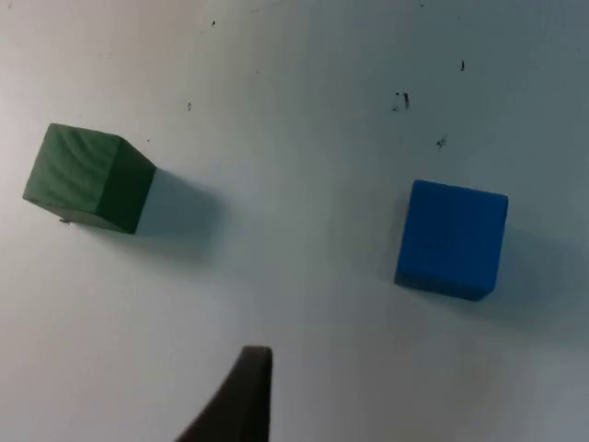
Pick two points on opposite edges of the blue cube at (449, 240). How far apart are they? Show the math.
Physical size: about 4.8 cm
Edge pixels: (403, 232), (500, 250)
Apparent size = sqrt((500 - 403)^2 + (250 - 232)^2) = 99 px
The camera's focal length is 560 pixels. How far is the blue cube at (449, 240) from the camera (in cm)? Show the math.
Depth = focal length * physical size / apparent size = 560 * 4.8 / 99 = 27.2 cm
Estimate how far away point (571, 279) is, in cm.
32.1
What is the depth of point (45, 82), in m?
0.413
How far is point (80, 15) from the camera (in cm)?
42.4
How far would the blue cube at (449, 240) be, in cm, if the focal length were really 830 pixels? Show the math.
Depth = focal length * physical size / apparent size = 830 * 4.8 / 99 = 40.2 cm
